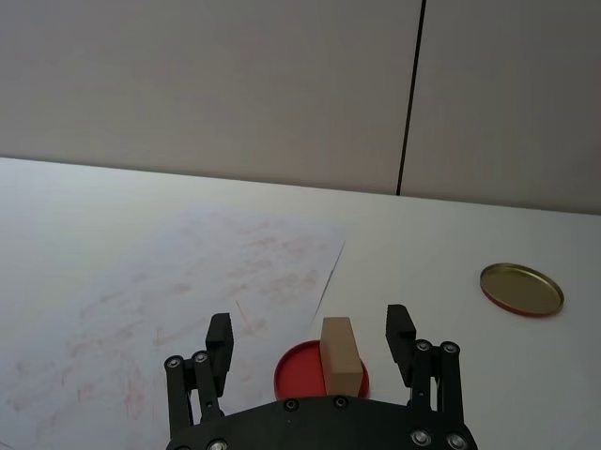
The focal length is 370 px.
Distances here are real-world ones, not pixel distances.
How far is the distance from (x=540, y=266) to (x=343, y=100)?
0.275 m

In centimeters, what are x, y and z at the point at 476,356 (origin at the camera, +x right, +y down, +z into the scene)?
(13.1, 9.7, 27.0)

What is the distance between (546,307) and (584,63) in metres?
0.252

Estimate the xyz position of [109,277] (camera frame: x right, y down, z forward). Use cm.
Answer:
(-18.0, 4.9, 34.8)

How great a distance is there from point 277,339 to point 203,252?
0.456ft

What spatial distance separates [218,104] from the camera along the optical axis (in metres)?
0.474

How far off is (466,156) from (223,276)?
0.315m

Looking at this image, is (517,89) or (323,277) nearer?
(323,277)

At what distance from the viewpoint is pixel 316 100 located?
1.461ft

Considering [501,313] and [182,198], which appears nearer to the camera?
[501,313]

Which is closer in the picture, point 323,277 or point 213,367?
point 213,367

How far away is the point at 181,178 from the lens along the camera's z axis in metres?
0.525

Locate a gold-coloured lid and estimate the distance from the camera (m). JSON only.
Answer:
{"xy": [521, 288], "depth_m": 0.328}

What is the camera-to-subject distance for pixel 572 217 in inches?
17.05

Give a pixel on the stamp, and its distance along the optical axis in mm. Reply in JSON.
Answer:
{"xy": [340, 356], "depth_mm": 215}

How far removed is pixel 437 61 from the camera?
15.55 inches

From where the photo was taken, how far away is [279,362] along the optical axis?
25.5cm

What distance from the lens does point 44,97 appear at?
0.524 m

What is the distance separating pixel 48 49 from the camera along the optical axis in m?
0.483
